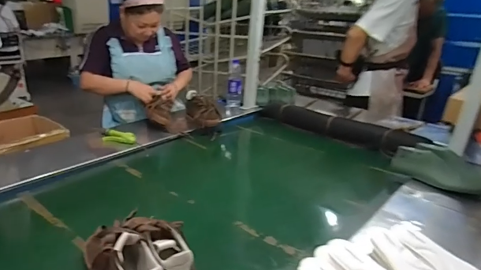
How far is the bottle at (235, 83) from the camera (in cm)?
178.0
